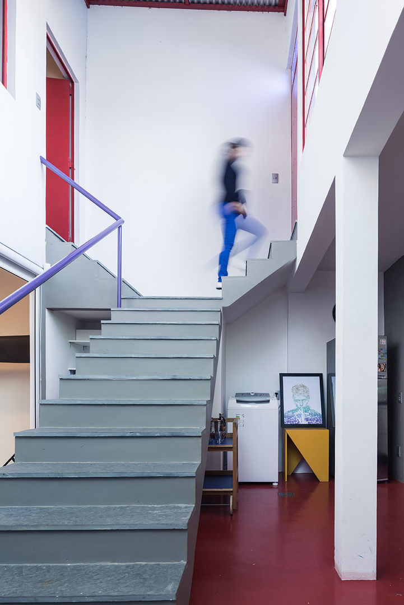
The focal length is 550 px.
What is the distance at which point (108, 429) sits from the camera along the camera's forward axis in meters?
3.13

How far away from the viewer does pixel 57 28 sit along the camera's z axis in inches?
222

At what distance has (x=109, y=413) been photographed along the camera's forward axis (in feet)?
10.7

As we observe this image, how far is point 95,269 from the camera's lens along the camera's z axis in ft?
16.3

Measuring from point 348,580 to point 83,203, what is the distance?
5.19 meters

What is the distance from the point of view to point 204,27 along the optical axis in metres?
7.05

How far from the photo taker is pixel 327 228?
424cm

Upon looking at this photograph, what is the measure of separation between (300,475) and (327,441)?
57cm

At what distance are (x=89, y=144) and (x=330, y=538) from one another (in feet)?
17.4

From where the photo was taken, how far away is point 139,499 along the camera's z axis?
106 inches

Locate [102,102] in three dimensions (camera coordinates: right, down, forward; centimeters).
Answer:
(-126, -254, 693)

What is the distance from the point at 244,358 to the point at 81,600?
4.82 metres

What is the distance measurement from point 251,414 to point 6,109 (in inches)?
149

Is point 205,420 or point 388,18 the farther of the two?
point 205,420

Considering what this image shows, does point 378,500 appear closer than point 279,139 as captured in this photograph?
Yes

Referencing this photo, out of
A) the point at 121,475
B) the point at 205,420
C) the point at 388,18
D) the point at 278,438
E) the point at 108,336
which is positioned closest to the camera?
the point at 388,18

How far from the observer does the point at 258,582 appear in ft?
10.1

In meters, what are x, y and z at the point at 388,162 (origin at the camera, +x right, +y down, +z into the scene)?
(1.21, -0.91, 3.55)

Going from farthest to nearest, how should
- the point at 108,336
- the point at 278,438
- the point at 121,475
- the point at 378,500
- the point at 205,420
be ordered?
the point at 278,438 > the point at 378,500 > the point at 108,336 > the point at 205,420 > the point at 121,475

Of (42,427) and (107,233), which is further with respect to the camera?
(107,233)

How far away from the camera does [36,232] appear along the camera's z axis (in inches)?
178

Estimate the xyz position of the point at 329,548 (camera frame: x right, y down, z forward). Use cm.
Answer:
(85, 164, 365)

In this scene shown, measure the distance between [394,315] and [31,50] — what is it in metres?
4.62
